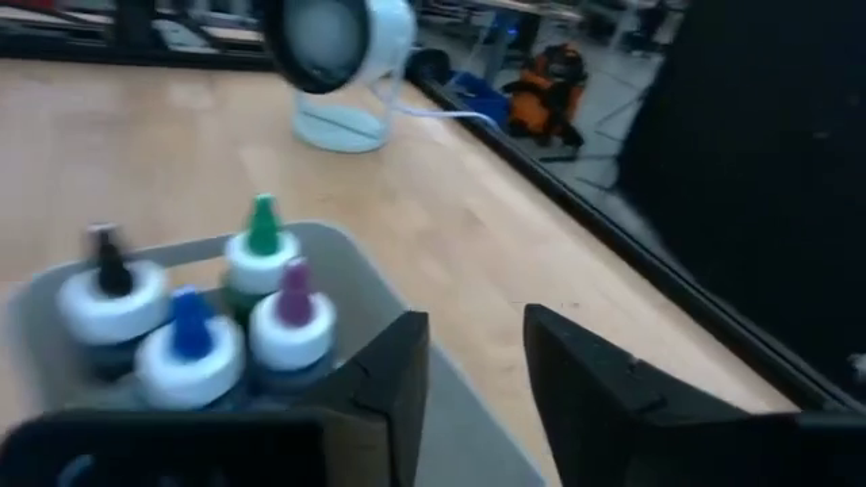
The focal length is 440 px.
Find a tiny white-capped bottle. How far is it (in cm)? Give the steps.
Location: (292, 319)
Edges: (251, 328), (334, 328)
Apparent size = 334 - 251 = 83 px
Real size ≈ 2.9 cm
Distance from the camera = focal length · real size / apparent size = 440 · 2.9 / 83 = 15.4 cm
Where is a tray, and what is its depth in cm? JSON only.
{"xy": [474, 457], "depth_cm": 17.0}
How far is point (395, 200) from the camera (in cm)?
42.0
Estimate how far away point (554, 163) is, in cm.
275.2
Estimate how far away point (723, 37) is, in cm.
202.2
